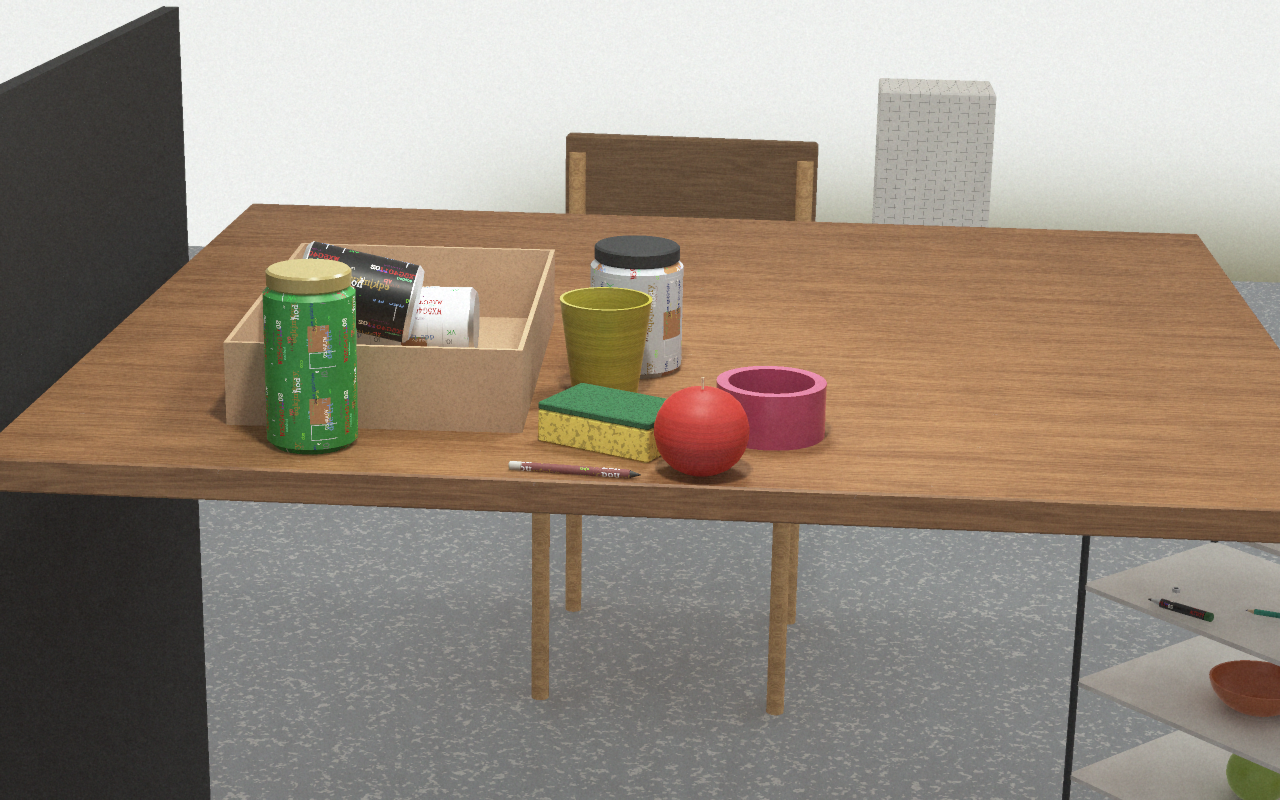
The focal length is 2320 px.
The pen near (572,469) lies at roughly 1.9 m from the camera.
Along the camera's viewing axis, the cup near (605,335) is 2.1 m out.
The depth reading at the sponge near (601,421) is 2.0 m.
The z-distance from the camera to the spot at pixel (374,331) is 2.2 m.
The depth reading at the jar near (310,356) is 1.9 m.
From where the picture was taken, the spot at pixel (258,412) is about 2.0 m away.
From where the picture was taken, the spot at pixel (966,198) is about 5.0 m away.
